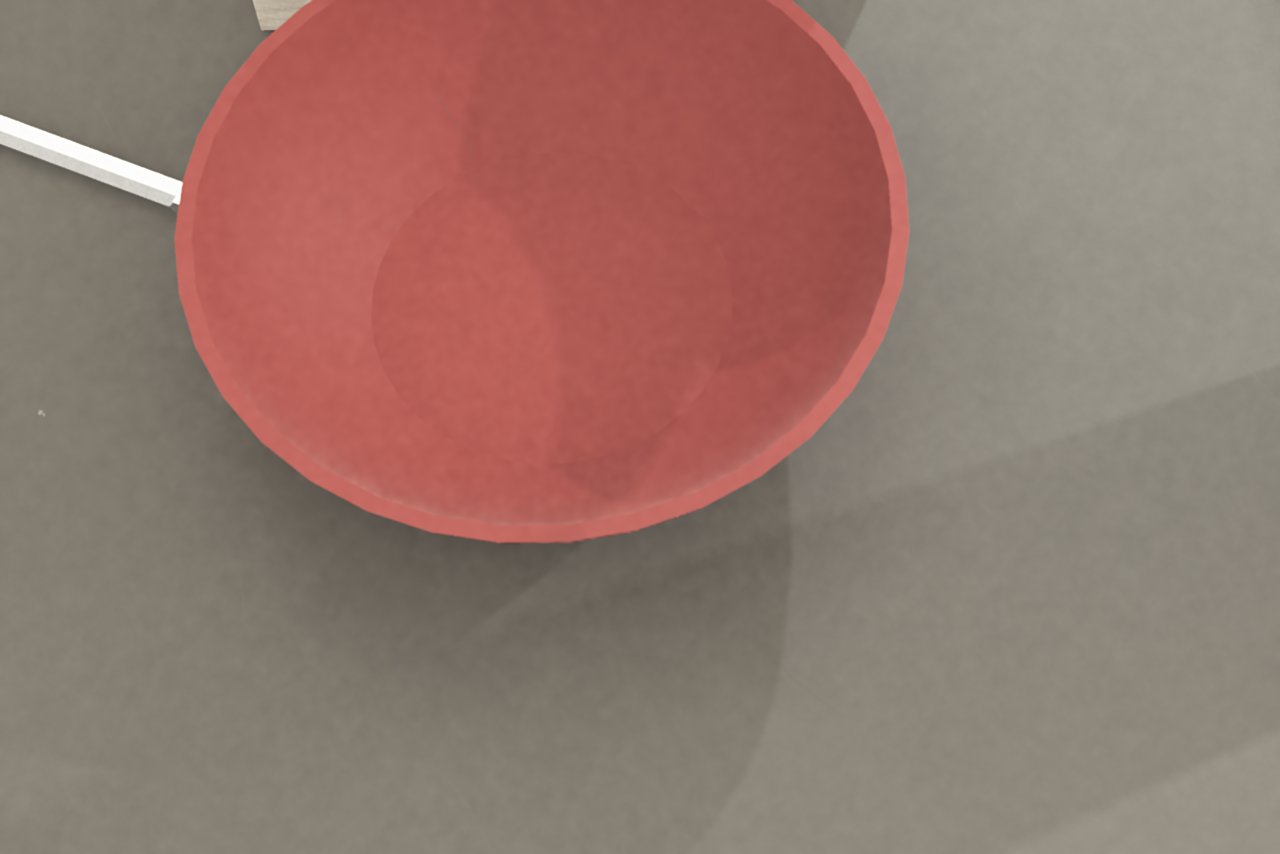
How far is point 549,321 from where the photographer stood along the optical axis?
39.0 centimetres

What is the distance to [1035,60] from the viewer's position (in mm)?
421

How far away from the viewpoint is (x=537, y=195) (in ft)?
1.324

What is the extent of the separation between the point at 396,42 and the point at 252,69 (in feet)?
0.102

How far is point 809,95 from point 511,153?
62 millimetres

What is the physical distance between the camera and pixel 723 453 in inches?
14.25

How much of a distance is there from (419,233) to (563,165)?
0.104ft

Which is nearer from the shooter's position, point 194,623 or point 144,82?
point 194,623

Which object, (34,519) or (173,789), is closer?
(173,789)

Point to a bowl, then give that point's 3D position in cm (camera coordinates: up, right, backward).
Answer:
(541, 253), at (3.3, -1.9, -39.7)

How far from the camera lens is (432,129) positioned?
0.404 meters

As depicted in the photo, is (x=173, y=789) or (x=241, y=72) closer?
(x=173, y=789)

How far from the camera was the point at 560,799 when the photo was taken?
1.153ft

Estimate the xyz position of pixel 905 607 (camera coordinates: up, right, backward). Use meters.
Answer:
(-0.032, 0.047, -0.367)

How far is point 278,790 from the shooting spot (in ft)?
1.159

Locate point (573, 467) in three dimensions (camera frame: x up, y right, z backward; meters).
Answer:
(-0.007, -0.012, -0.375)

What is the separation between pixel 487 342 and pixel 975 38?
12.2 cm

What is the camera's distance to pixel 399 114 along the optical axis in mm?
401
